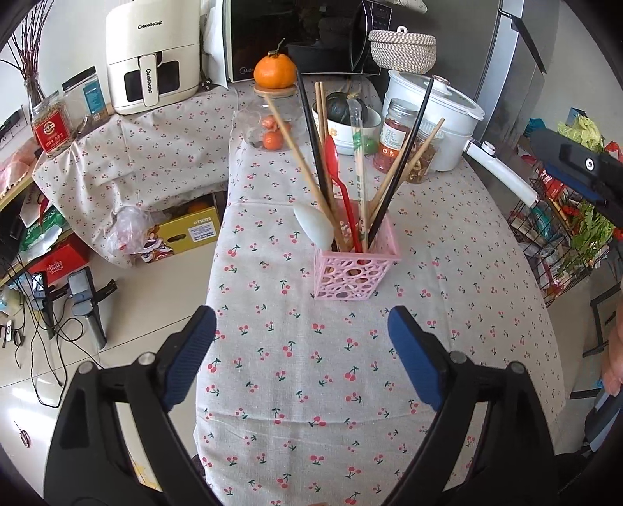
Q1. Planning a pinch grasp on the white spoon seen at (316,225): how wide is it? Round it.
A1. approximately 2 centimetres

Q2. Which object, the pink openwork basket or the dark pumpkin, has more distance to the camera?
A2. the dark pumpkin

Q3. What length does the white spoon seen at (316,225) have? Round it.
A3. approximately 5 centimetres

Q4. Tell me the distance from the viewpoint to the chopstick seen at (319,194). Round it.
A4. approximately 21 centimetres

